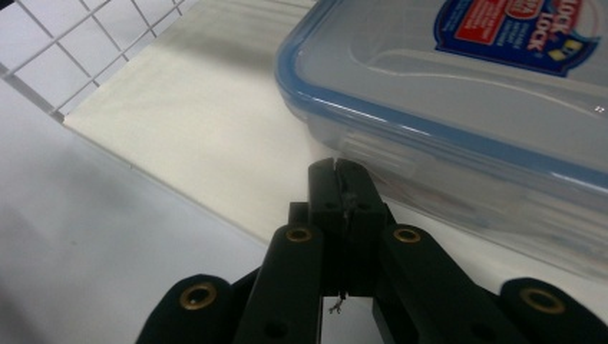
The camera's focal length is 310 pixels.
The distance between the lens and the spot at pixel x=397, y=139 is 0.07m.
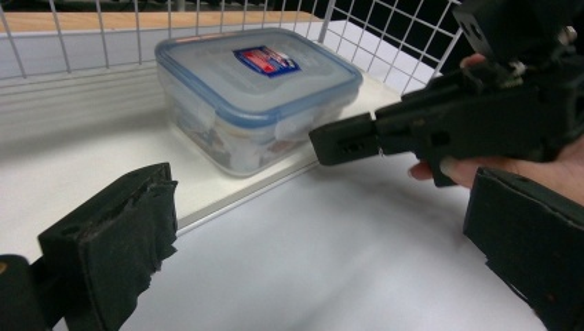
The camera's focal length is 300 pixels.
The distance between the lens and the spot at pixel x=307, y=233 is 0.19m.
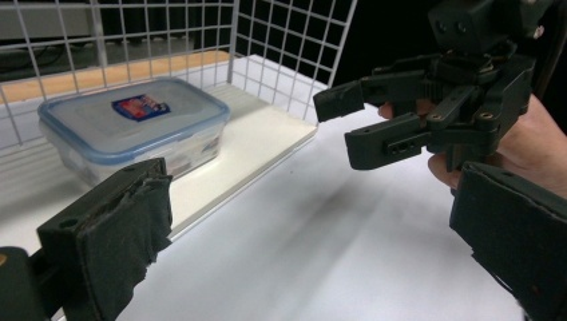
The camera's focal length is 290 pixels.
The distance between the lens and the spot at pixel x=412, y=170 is 0.37m.
